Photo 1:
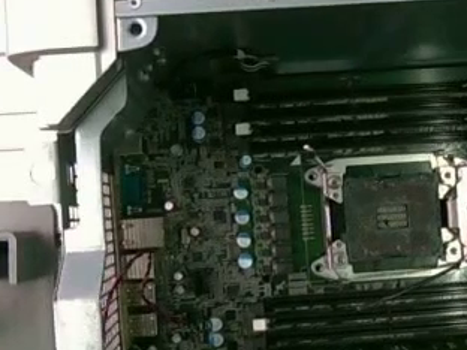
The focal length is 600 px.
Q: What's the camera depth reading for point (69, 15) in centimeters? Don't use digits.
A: twenty-two centimetres
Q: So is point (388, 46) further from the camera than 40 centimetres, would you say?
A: no
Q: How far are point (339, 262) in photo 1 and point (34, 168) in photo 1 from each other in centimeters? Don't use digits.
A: twenty centimetres
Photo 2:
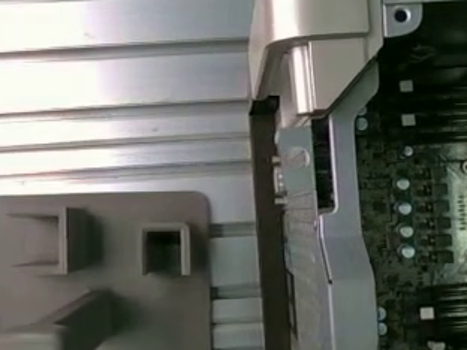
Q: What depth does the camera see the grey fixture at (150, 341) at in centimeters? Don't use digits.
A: thirty-seven centimetres
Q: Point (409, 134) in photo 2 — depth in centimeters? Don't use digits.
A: thirty-six centimetres
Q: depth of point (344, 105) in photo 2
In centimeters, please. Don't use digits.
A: twenty-three centimetres
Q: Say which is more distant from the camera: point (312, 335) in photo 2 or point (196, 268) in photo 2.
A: point (196, 268) in photo 2
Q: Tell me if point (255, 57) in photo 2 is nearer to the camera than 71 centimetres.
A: yes
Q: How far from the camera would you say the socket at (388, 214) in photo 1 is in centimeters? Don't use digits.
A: thirty-six centimetres
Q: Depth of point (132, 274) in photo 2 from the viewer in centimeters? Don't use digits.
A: thirty-seven centimetres
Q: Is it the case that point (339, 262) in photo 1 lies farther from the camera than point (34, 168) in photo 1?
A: yes
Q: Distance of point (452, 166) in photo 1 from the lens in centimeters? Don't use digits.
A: thirty-six centimetres
